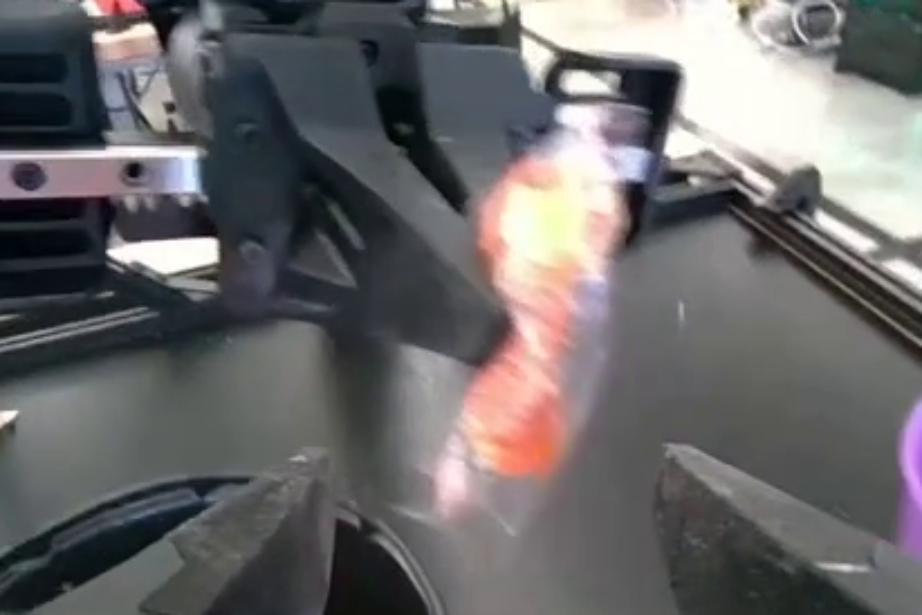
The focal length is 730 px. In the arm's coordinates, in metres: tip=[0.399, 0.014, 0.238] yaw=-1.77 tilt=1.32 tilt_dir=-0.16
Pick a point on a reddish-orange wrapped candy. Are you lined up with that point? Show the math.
Reddish-orange wrapped candy: pixel (539, 299)
Going straight down, the gripper lands: below the image
Offset right in the image ≈ 0.010 m
Offset up in the image ≈ 0.019 m
Image right, in the arm's axes = (cos(yaw), sin(yaw)) = (cos(-1.77), sin(-1.77)) = (-0.198, -0.980)
Image up, in the arm's axes = (-sin(yaw), cos(yaw)) = (0.980, -0.198)
Move = offset right × image right + offset up × image up = 0.010 × (-0.198, -0.980) + 0.019 × (0.980, -0.198) = (0.017, -0.014) m
New position = tip + move = (0.399, 0.014) + (0.017, -0.014) = (0.416, 0.000) m
Length of the move = √(0.017² + (-0.014)²) = 0.022 m
Lined up (within 0.02 m)? 0.022 ≥ 0.02, so no
